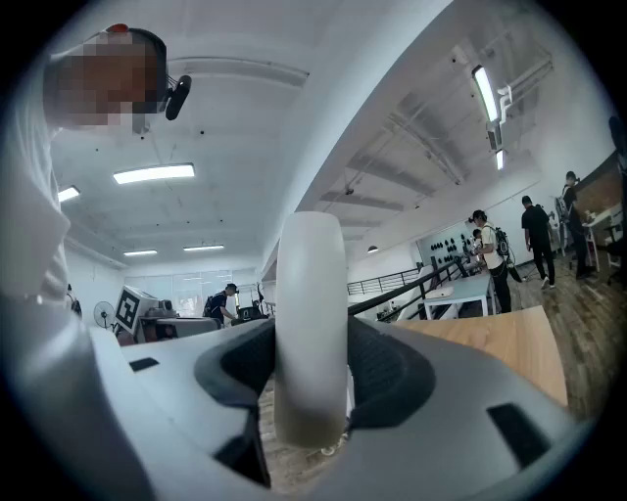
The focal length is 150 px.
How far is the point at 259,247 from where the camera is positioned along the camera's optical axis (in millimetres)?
5728

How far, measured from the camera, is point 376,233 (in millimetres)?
7467

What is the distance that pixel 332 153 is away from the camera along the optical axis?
3.243 ft

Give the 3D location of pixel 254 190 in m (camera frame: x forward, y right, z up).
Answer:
(3.299, -1.424, 1.351)

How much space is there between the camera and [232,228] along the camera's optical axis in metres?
4.686

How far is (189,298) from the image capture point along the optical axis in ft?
13.505

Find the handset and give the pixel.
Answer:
(310,263)

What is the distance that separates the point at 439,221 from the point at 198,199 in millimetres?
8063

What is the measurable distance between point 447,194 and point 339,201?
4.379m

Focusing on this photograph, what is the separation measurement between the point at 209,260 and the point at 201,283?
858mm

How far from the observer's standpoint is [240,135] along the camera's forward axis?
1.923 metres

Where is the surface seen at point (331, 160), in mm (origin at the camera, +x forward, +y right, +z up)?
(1064, 143, 672)

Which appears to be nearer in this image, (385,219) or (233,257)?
(233,257)

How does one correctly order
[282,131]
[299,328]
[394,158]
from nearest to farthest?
[299,328] → [282,131] → [394,158]

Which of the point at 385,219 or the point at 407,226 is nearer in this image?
the point at 407,226

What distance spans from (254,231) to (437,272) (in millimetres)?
5460

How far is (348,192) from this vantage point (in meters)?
2.764

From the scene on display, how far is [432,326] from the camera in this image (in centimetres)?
85.9
